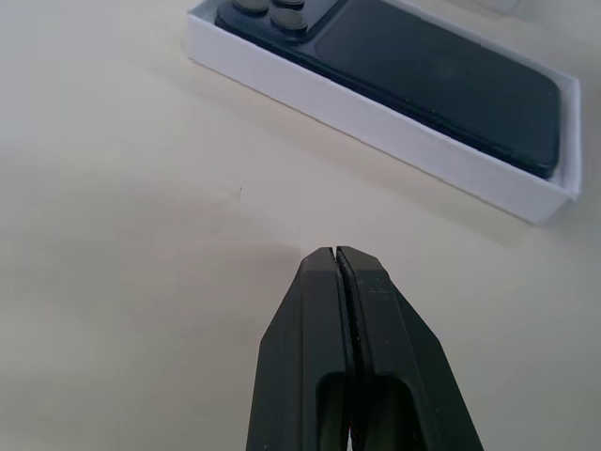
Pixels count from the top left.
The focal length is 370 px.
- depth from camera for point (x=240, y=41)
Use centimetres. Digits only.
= 15.1
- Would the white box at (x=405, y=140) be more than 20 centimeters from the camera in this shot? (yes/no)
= No.
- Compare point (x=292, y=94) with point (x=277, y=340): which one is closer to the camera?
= point (x=277, y=340)
